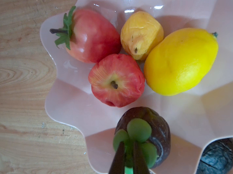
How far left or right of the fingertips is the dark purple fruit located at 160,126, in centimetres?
right: 3.2 cm

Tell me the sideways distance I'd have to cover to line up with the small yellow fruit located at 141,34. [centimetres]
right: 1.7 cm

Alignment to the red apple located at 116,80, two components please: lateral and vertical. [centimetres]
left: 1.2 cm, then up: 3.9 cm

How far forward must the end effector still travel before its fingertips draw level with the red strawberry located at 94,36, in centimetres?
6.9 cm

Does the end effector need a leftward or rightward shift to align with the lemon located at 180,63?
right

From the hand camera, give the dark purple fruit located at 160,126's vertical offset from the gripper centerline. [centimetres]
up: 0.6 cm

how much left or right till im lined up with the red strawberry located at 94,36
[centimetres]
left: 3.6 cm

